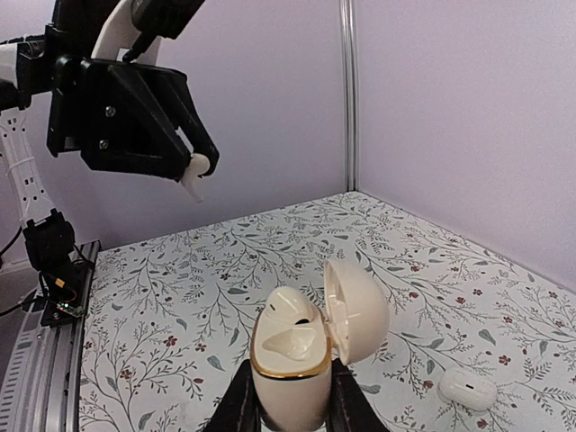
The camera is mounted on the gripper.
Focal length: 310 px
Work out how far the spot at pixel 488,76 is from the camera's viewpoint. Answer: 18.0 in
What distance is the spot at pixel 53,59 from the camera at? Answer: 7.6 in
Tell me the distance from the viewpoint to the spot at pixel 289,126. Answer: 31.3 in
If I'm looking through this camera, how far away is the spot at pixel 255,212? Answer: 32.6 in
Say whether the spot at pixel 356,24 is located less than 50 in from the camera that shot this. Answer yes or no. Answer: Yes
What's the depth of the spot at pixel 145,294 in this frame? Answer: 18.0 in
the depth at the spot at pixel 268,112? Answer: 29.8 in
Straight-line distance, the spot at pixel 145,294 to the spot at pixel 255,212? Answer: 16.5 in
